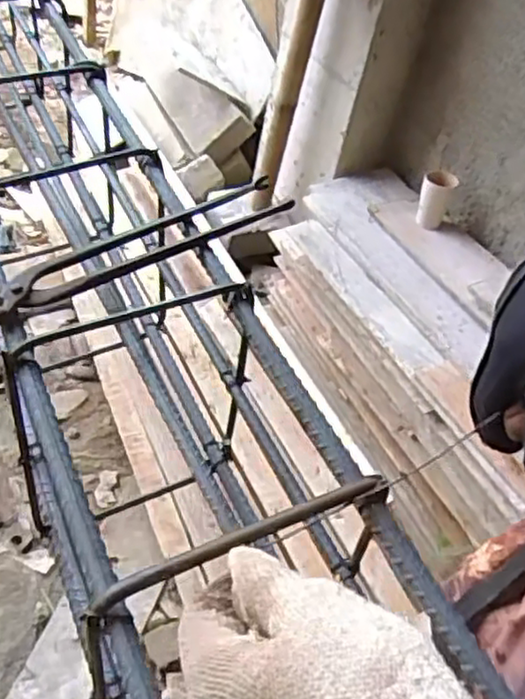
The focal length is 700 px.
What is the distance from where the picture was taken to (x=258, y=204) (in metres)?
2.023

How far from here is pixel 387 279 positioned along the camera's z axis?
1.554 metres

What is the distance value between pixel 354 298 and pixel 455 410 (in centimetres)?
32.6

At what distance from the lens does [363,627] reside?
0.277 m

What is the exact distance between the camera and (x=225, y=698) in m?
0.279

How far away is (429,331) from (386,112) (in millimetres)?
643

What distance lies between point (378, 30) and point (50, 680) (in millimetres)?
1473

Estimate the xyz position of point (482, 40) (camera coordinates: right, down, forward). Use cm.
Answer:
(47.7, -67.2, 147.6)

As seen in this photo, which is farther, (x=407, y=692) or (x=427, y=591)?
(x=427, y=591)

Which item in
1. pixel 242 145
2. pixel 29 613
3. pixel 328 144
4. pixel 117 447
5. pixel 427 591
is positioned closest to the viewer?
pixel 427 591

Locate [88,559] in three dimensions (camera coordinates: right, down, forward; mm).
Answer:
(-87, 103, 360)

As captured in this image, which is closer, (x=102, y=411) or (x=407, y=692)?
(x=407, y=692)

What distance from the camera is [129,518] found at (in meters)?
1.516

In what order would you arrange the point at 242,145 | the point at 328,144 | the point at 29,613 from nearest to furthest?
1. the point at 29,613
2. the point at 328,144
3. the point at 242,145

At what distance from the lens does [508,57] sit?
141.6cm

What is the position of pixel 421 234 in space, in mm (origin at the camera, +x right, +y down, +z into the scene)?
(373, -274, 1656)

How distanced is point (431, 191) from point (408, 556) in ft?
4.377

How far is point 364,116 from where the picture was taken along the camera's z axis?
172.9 centimetres

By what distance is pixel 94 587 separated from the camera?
0.352 m

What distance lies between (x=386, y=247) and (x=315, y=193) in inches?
9.28

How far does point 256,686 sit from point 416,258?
4.638 feet

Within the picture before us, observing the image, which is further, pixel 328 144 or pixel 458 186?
pixel 328 144

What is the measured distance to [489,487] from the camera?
51.17 inches
